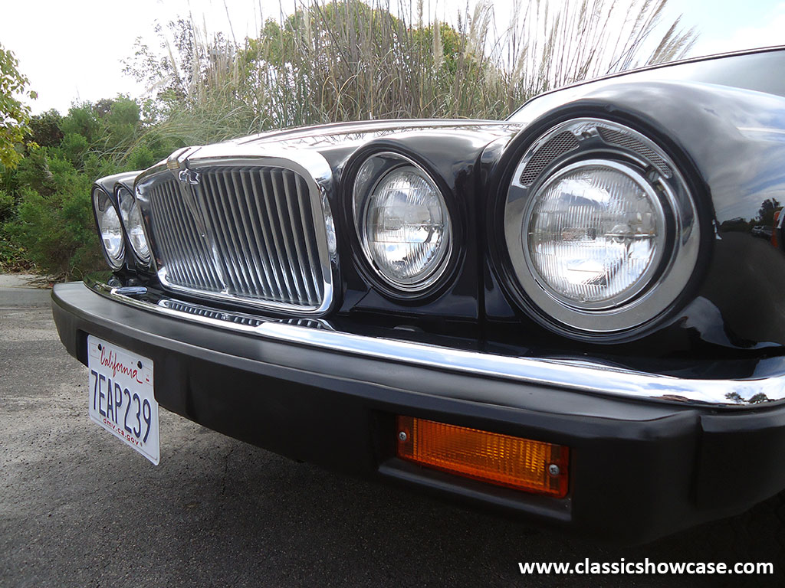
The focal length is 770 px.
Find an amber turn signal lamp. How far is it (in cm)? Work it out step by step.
Location: (485, 455)
Edge pixels: (399, 435), (566, 475)
Span in pixels = √((566 − 399)² + (475 − 435)²) = 172 px
Actual span ≈ 17.1 cm
Distance = focal length × actual span / span in pixels = 770 × 17.1 / 172 = 76.6 cm
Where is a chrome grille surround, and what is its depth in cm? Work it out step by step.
Location: (243, 228)
Edge pixels: (136, 189), (336, 261)
Span in pixels = √((336 − 136)² + (261 − 189)²) = 213 px
Actual span ≈ 31.5 cm
Distance = focal length × actual span / span in pixels = 770 × 31.5 / 213 = 113.9 cm
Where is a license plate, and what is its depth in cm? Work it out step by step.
Location: (123, 396)
Edge pixels: (90, 334), (156, 465)
Span in pixels = √((156 − 90)² + (465 − 334)²) = 147 px
Actual span ≈ 21.4 cm
Distance = focal length × actual span / span in pixels = 770 × 21.4 / 147 = 112.1 cm
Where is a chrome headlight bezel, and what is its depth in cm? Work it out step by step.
Location: (655, 185)
Edge pixels: (585, 118), (621, 332)
Span in pixels = √((621 − 585)² + (332 − 118)²) = 217 px
Actual span ≈ 21.7 cm
Distance = focal length × actual span / span in pixels = 770 × 21.7 / 217 = 77.0 cm
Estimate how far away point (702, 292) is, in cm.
73.8
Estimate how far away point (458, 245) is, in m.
0.876
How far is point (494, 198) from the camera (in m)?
0.839
